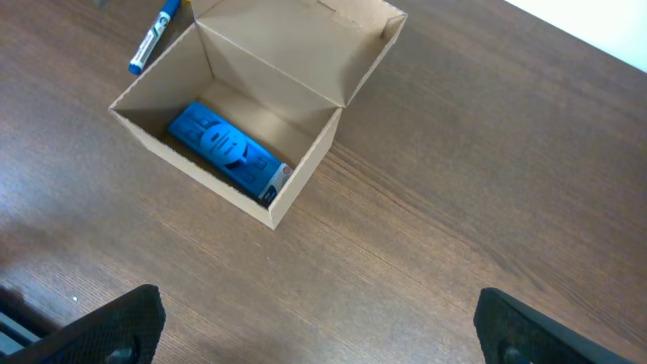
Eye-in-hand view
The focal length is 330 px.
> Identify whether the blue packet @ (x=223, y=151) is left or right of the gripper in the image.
Left
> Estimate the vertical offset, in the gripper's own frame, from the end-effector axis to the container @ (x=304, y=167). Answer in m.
Down by 0.058 metres
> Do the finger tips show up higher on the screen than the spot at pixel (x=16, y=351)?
Yes
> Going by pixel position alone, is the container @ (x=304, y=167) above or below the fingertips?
Above
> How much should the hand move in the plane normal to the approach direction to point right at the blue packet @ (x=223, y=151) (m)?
Left by 0.118 metres / down by 0.060 metres
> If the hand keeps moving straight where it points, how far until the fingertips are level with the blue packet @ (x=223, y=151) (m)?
~0.300 metres
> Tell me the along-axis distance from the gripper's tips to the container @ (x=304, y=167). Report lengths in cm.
~24.6 centimetres
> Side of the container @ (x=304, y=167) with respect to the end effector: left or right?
Left
